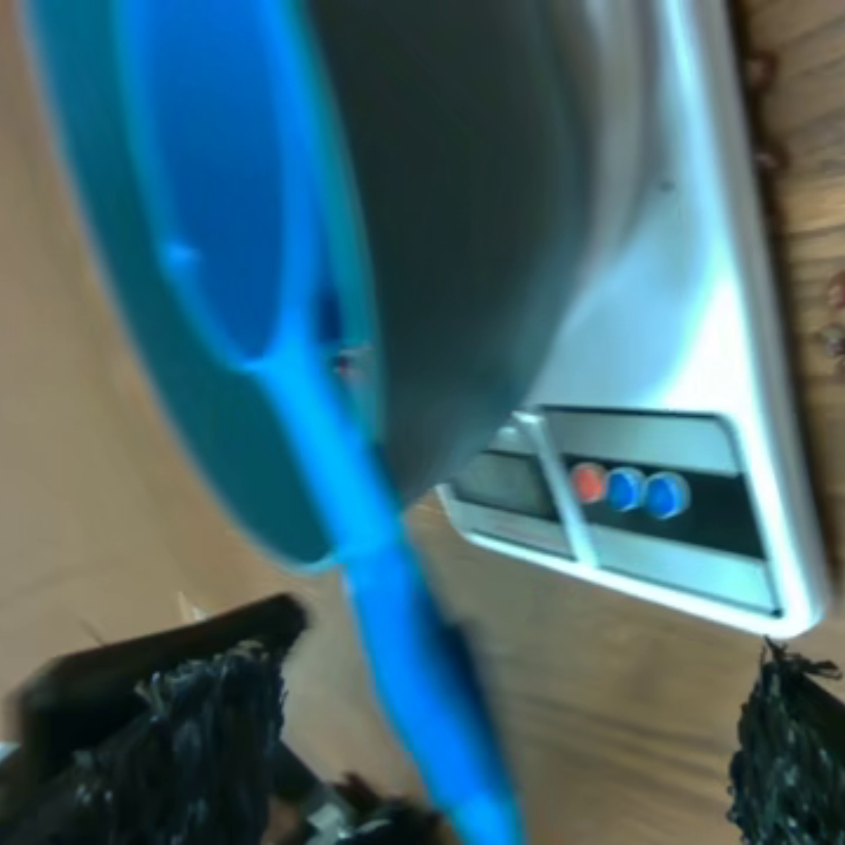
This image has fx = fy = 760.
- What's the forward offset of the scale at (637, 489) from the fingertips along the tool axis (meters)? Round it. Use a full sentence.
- The approach depth from the fingertips to the scale at (637, 489) is about 0.10 m.
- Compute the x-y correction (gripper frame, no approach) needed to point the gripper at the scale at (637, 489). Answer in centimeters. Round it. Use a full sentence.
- The alignment correction needed for the scale at (637, 489) in gripper coordinates is 3 cm to the right and 3 cm down.
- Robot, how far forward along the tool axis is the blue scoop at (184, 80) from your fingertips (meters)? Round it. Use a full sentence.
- Looking down the gripper's axis, the fingertips are behind the blue scoop at (184, 80) by 0.11 m.
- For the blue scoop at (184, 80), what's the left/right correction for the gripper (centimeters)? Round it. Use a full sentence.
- The side offset from the fingertips to the blue scoop at (184, 80) works out to 7 cm to the left.
